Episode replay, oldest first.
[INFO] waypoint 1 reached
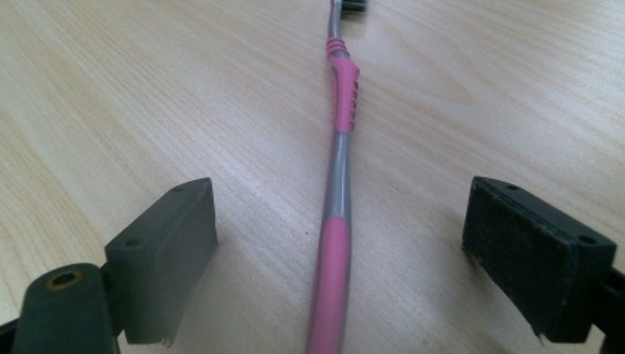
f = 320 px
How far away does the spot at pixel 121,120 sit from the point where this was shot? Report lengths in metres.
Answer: 0.127 m
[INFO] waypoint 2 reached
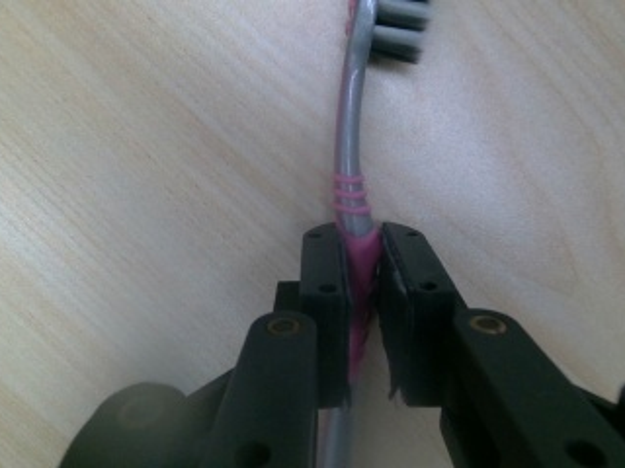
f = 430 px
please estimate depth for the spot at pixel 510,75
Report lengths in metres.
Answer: 0.101 m
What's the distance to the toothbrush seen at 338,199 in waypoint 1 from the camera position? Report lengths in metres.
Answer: 0.105 m
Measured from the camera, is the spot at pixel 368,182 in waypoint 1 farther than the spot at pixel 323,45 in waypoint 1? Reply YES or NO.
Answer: NO
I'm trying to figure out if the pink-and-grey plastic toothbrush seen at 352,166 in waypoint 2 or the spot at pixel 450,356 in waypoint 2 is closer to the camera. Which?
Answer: The spot at pixel 450,356 in waypoint 2
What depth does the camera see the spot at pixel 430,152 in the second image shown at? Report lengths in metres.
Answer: 0.105 m
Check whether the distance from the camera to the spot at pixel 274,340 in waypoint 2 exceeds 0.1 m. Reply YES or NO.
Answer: NO
